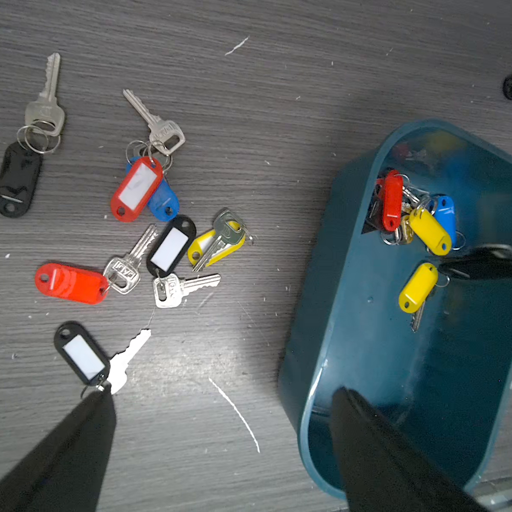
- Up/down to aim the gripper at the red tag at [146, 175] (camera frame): up
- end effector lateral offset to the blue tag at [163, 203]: left by 3.8 centimetres
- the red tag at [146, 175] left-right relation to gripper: left
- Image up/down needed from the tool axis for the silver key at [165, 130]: up
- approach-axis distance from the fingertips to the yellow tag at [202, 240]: 14.0 centimetres
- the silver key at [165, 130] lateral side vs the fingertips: left
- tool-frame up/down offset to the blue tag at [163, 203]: up by 2.0 centimetres
